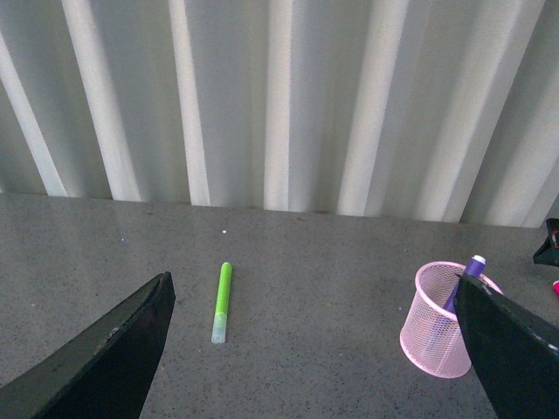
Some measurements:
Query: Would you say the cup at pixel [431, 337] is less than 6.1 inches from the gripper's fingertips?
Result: No.
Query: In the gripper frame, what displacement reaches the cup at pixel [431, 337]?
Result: Right 6.0 inches, down 8.9 inches, forward 6.8 inches.
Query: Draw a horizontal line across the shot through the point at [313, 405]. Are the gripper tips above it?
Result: Yes.
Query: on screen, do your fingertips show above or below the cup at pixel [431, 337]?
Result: Above.
